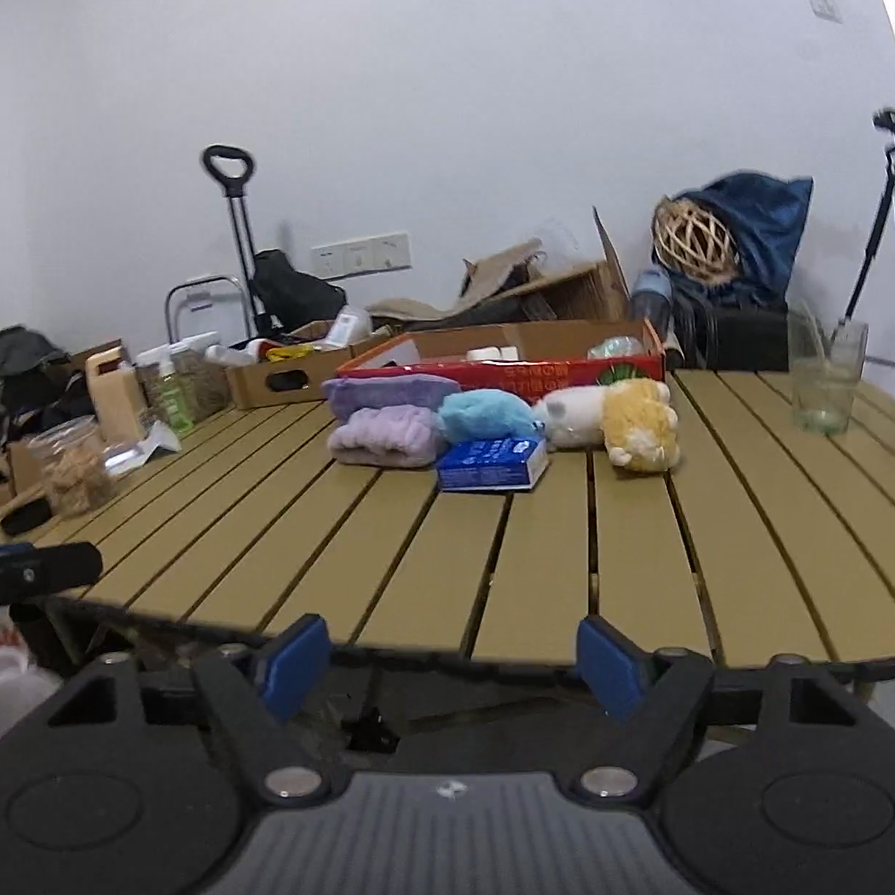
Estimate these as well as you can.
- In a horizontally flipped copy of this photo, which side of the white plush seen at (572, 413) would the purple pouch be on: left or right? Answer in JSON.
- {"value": "right"}
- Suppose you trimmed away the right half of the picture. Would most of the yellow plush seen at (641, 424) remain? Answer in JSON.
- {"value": "no"}
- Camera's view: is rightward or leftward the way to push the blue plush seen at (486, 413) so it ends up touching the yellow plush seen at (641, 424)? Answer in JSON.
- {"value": "rightward"}
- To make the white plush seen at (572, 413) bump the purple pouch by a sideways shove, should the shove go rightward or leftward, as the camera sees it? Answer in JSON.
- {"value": "leftward"}
